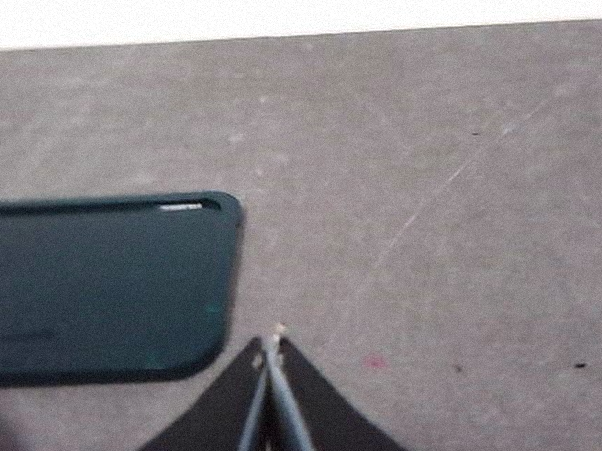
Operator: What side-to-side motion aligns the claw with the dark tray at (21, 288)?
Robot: left by 14 cm
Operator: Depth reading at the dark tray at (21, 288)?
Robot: 34 cm
